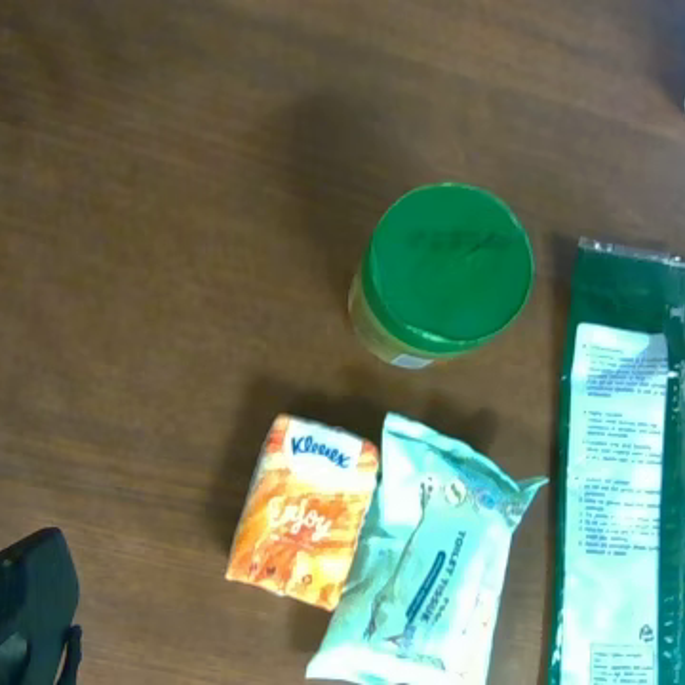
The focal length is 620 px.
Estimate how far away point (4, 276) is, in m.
0.297
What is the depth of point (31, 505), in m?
0.282
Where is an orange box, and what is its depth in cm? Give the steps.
Pixel: (314, 478)
Endpoints: (279, 594), (330, 429)
Size in the image = sqrt((330 - 279)^2 + (594 - 429)^2) = 173 px
True size: about 7.4 cm
Depth = focal length * true size / size in the image = 620 * 7.4 / 173 = 26.5 cm
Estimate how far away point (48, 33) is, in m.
0.320
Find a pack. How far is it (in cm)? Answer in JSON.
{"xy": [678, 368], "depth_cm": 33.4}
